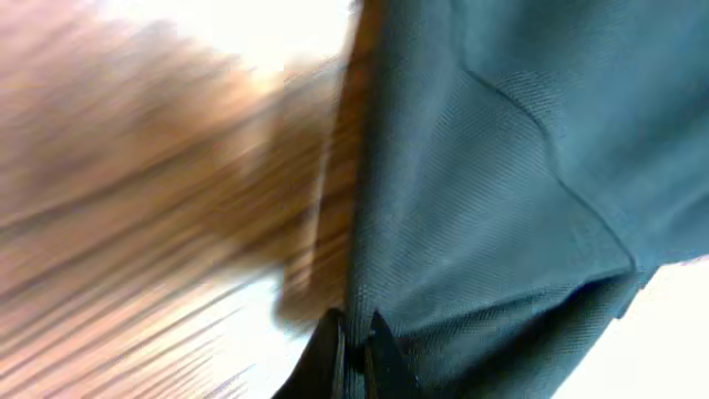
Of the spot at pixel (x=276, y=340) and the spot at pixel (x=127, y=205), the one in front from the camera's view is the spot at pixel (x=127, y=205).
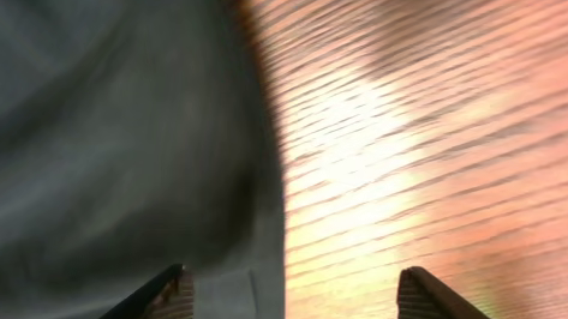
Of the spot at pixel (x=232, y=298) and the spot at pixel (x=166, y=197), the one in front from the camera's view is the spot at pixel (x=166, y=197).
